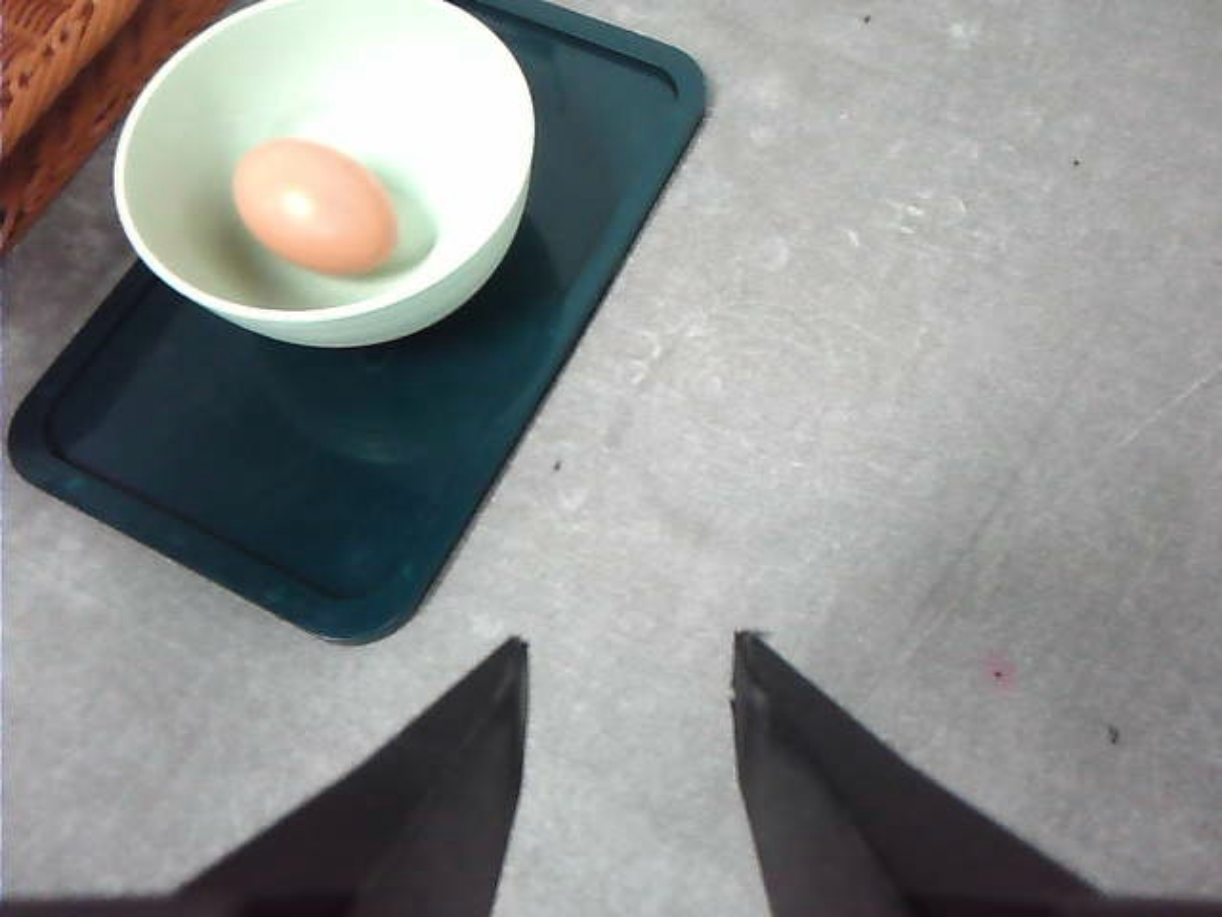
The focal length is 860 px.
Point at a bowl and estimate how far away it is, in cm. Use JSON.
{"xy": [405, 85], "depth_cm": 31.9}
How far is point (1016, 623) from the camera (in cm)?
28.0
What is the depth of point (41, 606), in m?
0.29
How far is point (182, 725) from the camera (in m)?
0.27
